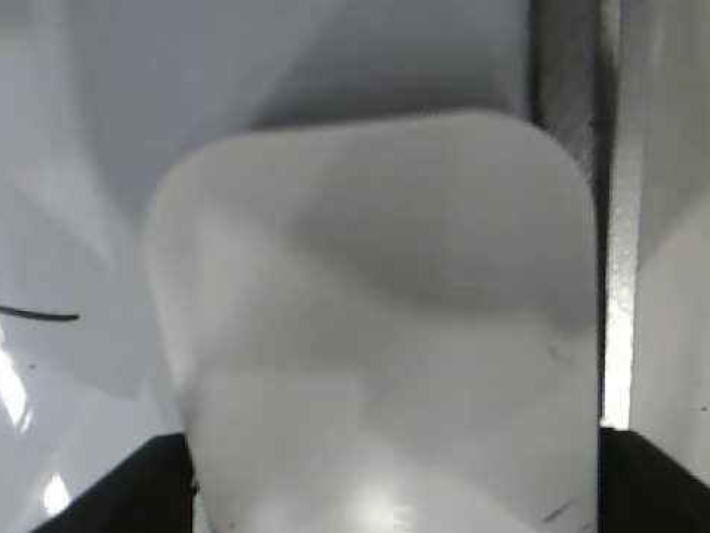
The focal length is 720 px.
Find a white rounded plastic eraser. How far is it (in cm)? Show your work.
Position in the image: (386, 430)
Edge pixels: (184, 416), (595, 409)
Size in pixels = √((595 − 184)² + (416 − 409)²) = 411 px
Real size ≈ 6.1 cm
Distance = focal length × real size ÷ size in pixels = 720 × 6.1 ÷ 411 = 10.7 cm
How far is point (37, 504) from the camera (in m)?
0.155
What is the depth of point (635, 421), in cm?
15.4
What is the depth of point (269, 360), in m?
0.106
